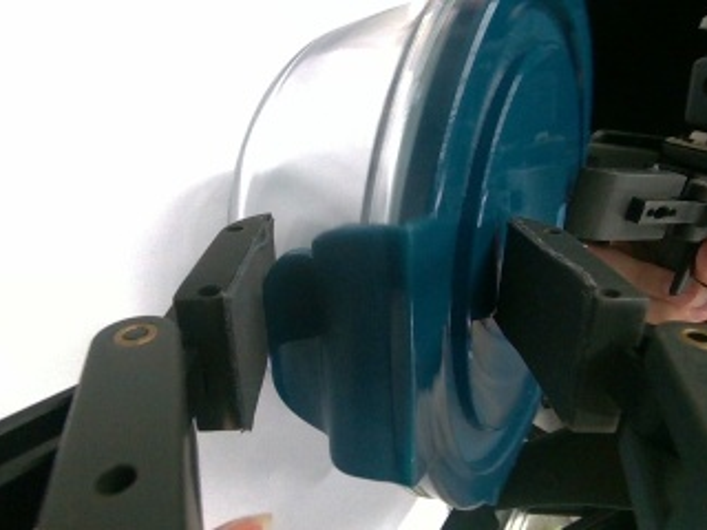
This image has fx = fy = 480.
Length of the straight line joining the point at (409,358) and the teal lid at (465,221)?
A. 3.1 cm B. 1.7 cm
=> A
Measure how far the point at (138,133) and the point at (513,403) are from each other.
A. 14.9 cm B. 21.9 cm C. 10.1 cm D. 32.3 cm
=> A
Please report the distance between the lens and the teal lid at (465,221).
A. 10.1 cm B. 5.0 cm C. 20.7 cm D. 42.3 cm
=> A
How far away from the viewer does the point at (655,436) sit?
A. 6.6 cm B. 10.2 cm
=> A
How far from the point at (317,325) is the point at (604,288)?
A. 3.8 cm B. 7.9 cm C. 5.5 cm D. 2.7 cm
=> C
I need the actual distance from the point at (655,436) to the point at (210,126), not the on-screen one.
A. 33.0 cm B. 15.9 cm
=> B
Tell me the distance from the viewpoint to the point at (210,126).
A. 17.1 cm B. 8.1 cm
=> A
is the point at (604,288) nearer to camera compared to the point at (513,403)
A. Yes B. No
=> A
